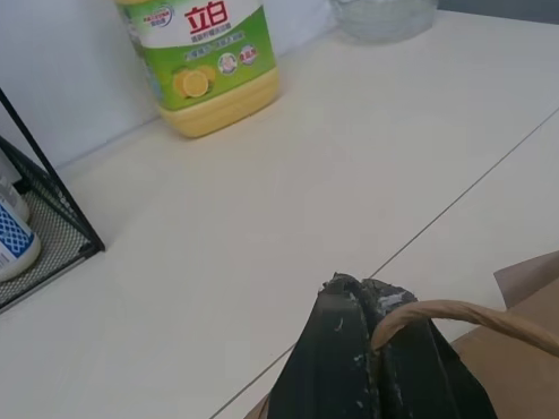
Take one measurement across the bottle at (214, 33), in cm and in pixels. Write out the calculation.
Actual size ≈ 13.8 cm
Endpoints: (144, 63), (263, 13)
Size in the image = √((263 − 144)² + (63 − 13)²) = 129 px
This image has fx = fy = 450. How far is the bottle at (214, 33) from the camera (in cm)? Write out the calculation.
Distance from the camera = focal length × actual size / size in the image = 450 × 13.8 / 129 = 48.1 cm
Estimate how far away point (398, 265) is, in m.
0.324
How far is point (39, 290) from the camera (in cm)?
37.2
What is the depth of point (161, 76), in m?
0.458
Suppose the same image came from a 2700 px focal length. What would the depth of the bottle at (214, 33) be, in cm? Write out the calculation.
Distance from the camera = focal length × actual size / size in the image = 2700 × 13.8 / 129 = 288.8 cm
